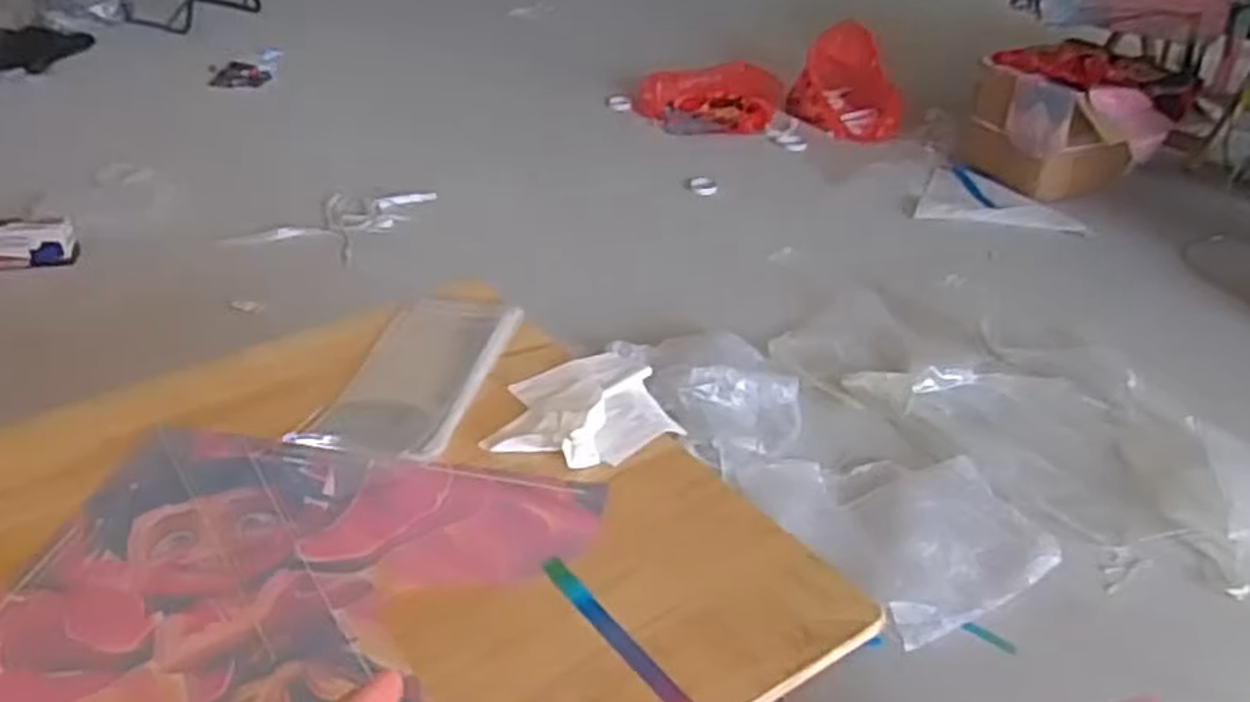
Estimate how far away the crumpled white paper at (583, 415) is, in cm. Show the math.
Edges: (482, 446), (651, 376)
Actual size ≈ 21.6 cm
Apparent size = √((651 - 482)² + (446 - 376)²) = 183 px
Focal length ≈ 950 px
Depth = focal length · actual size / apparent size = 950 · 21.6 / 183 = 112.1 cm
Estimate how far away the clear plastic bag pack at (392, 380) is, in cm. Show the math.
Edges: (287, 440), (521, 312)
Actual size ≈ 33.2 cm
Apparent size = √((521 - 287)² + (440 - 312)²) = 267 px
Depth = focal length · actual size / apparent size = 950 · 33.2 / 267 = 118.1 cm
